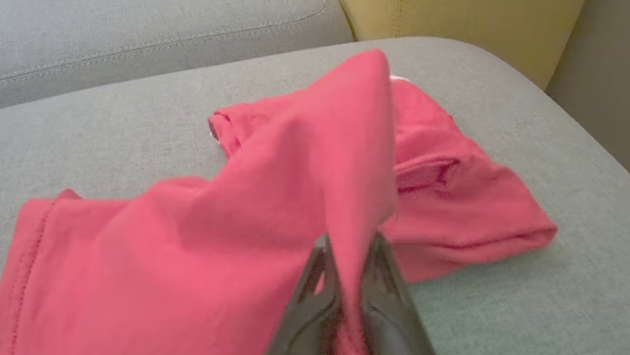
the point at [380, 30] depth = 20.3 in
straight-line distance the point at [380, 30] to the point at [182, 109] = 12.1 in
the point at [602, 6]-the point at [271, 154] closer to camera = the point at [271, 154]
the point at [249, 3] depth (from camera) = 20.1 in
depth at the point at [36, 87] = 18.5 in
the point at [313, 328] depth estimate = 2.8 in
